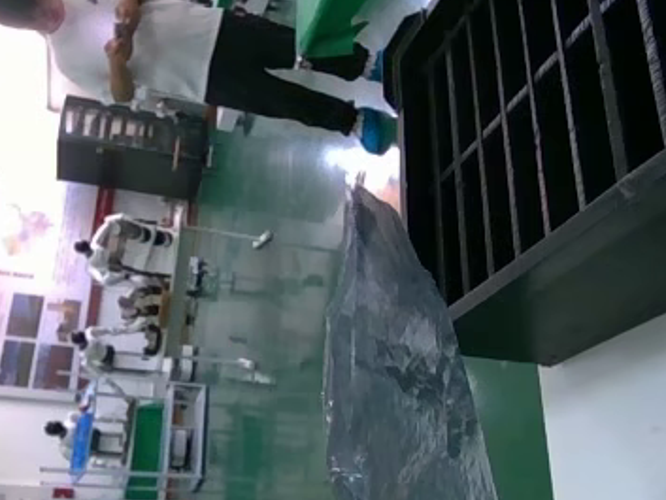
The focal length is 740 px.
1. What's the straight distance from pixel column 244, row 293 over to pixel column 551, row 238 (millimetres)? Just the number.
5374
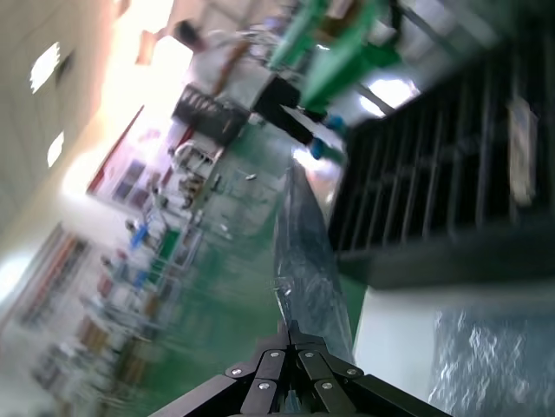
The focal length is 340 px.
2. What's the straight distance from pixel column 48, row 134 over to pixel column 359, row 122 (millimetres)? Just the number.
6658
